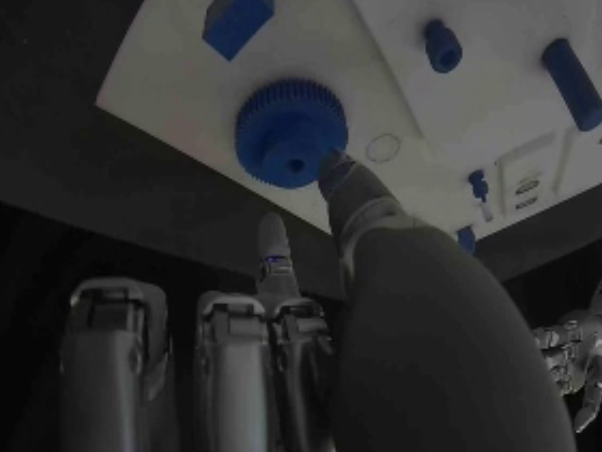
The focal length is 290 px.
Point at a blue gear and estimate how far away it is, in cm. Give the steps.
Location: (282, 132)
Edges: (249, 172), (329, 91)
Apparent size = √((329 - 249)² + (172 - 91)²) = 114 px
True size ≈ 5.4 cm
Distance from the camera = focal length × true size / apparent size = 290 × 5.4 / 114 = 13.7 cm
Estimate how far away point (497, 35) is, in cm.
9.9
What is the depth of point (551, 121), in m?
0.173
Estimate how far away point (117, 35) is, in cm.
8.4
